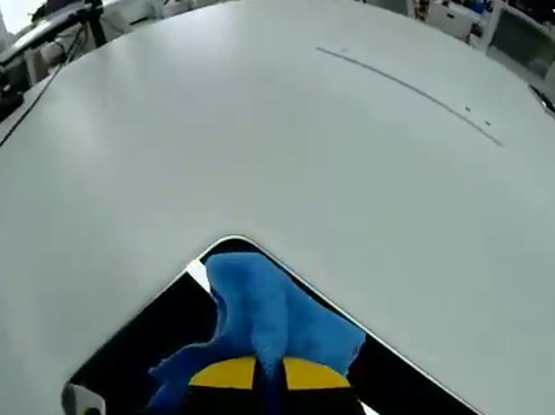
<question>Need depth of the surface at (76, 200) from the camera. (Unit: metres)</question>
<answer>~0.187 meters</answer>
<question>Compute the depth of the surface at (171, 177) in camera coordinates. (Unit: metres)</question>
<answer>~0.200 meters</answer>
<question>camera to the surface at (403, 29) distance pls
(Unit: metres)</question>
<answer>~0.544 meters</answer>
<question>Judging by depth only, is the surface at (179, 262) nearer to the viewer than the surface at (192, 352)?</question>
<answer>No</answer>
